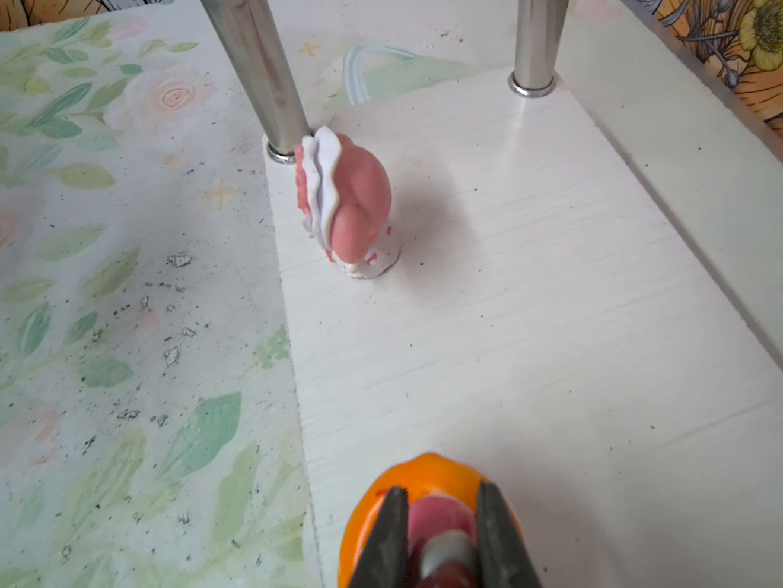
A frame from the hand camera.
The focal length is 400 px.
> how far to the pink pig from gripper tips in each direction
left: 0.037 m, up: 0.052 m and forward: 0.093 m
